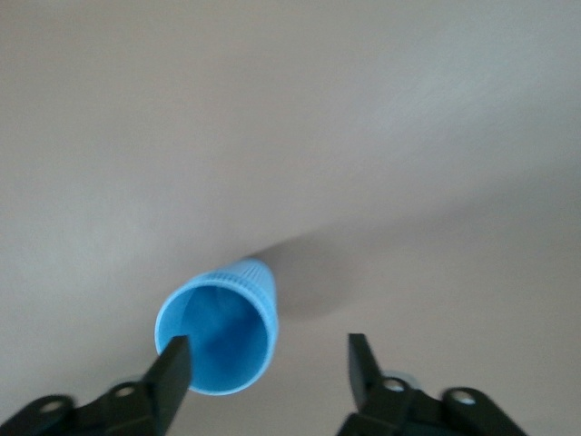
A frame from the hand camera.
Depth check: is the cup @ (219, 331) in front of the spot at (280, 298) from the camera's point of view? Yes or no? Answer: yes
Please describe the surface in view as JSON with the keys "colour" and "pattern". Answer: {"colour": "grey", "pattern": "plain"}
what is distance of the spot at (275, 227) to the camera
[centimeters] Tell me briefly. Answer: About 35.6 centimetres.
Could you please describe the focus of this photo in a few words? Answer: Slightly soft and blurry
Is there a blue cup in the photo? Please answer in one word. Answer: Yes
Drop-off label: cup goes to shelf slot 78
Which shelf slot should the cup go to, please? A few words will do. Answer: Shelf slot 78
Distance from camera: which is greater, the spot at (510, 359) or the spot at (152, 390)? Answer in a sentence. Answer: The spot at (510, 359) is deeper.
